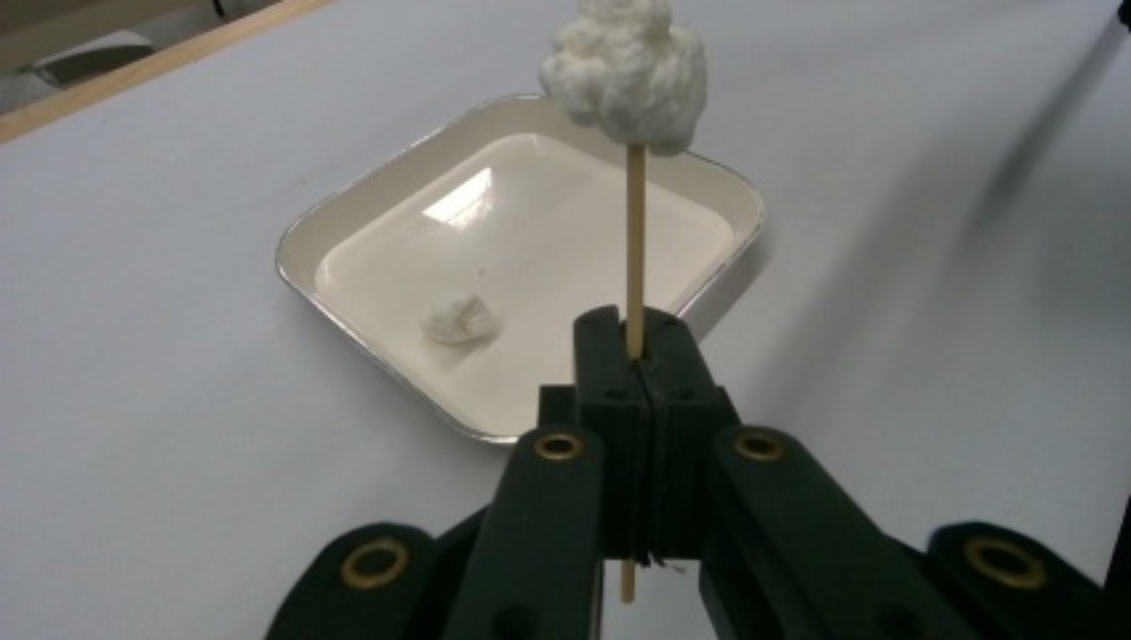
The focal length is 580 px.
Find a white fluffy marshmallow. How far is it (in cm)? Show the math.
Location: (622, 73)
Edge pixels: (559, 34), (705, 100)
Span in pixels = √((705 − 559)² + (100 − 34)²) = 160 px
Physical span ≈ 2.5 cm
Depth = focal length × physical span / span in pixels = 580 × 2.5 / 160 = 9.1 cm
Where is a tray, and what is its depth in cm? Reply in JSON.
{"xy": [484, 217], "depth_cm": 25.2}
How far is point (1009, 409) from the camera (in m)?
0.179
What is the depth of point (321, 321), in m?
0.223
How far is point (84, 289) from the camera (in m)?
0.244
